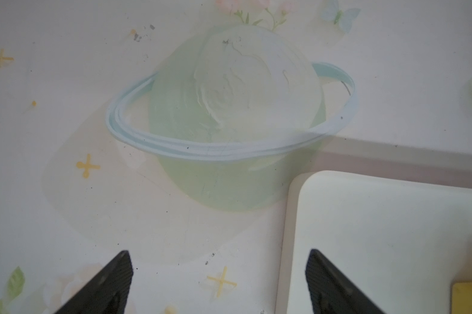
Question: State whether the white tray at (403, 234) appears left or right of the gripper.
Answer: Hmm, right.

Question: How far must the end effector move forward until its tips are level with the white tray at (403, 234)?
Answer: Approximately 0.10 m.

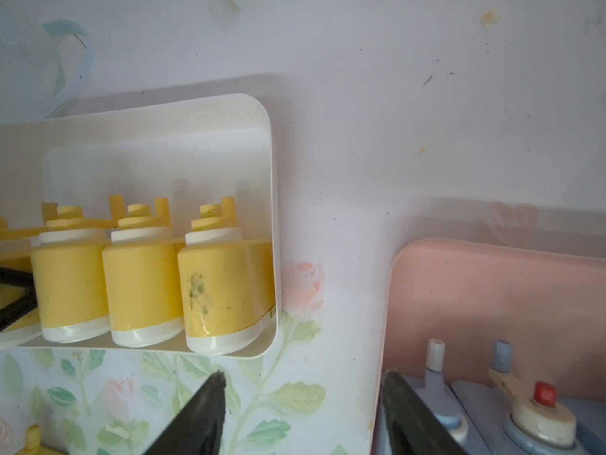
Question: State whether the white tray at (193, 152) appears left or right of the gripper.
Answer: Hmm, left.

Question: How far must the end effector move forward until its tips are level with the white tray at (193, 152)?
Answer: Approximately 0.18 m.

